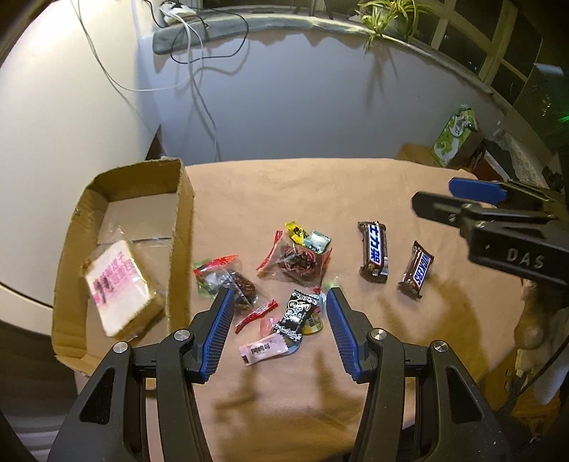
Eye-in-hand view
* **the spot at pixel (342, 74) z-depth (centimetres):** 50
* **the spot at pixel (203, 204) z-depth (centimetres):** 27
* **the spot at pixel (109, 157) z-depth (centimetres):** 32
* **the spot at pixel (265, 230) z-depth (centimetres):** 26
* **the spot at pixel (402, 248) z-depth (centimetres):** 26
